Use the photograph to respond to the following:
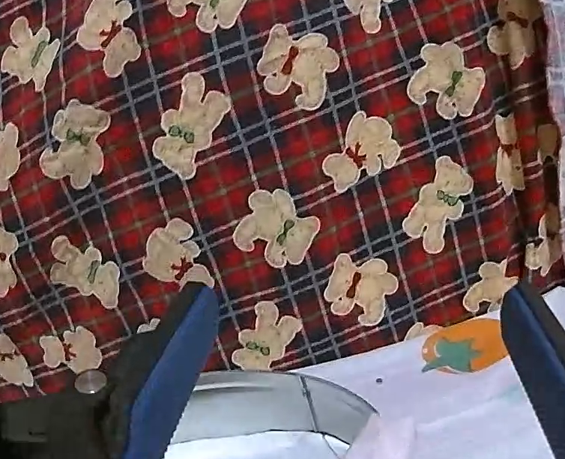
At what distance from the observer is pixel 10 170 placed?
0.374m

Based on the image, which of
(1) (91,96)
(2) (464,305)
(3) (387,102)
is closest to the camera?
(1) (91,96)

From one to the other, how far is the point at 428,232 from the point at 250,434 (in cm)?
24.1

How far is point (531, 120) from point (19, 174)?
47.5 centimetres

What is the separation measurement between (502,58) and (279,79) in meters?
0.205

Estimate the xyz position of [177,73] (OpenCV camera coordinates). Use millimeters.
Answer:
(-91, -126, 362)

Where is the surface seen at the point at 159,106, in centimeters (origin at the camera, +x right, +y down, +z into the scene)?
(-10.6, -10.0, 36.9)

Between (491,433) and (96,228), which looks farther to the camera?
(96,228)

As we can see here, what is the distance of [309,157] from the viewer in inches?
15.50

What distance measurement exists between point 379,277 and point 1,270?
1.219 feet

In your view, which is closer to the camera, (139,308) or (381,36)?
(381,36)

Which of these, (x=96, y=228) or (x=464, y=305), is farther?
(x=464, y=305)

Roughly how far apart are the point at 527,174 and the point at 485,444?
25.6cm

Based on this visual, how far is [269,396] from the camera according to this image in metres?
0.321

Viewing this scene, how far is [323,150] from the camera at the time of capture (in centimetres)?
39.4

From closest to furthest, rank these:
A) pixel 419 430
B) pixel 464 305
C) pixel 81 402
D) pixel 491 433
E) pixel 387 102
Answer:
pixel 81 402 → pixel 491 433 → pixel 419 430 → pixel 387 102 → pixel 464 305

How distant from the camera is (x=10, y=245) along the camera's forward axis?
15.30 inches

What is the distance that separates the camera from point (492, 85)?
1.228ft

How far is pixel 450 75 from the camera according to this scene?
1.238 ft

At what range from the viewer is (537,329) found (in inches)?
3.43

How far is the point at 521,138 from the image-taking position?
1.255 feet

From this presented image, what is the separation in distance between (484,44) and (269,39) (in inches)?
7.66

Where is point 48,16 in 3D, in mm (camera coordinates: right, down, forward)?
(-225, -183, 353)
